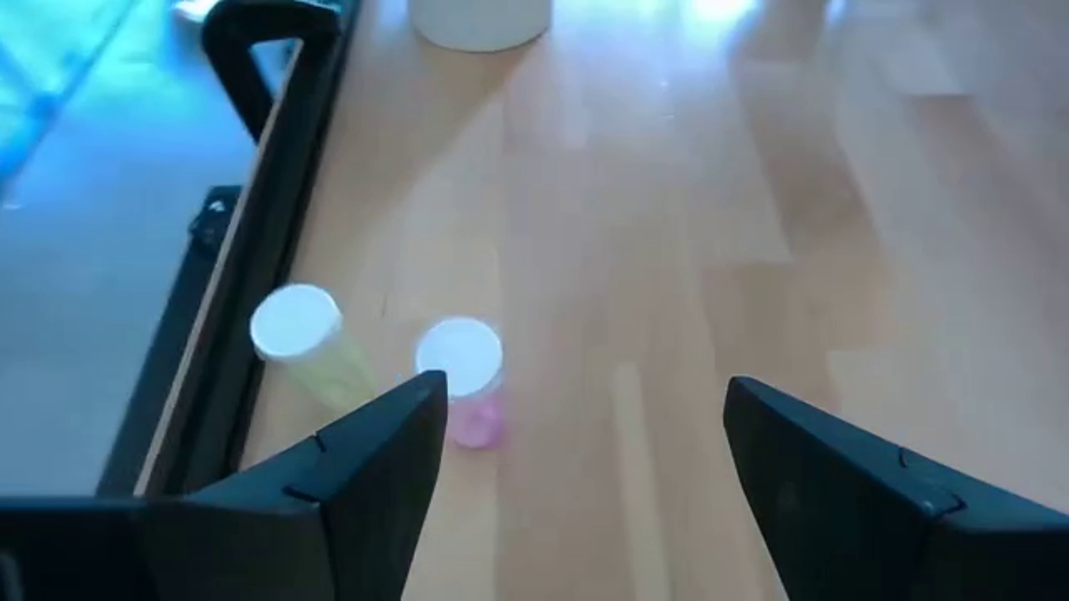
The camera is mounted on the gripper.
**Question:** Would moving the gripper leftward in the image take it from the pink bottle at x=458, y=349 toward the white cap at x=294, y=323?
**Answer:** yes

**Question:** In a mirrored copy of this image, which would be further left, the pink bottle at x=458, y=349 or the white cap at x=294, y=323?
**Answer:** the pink bottle

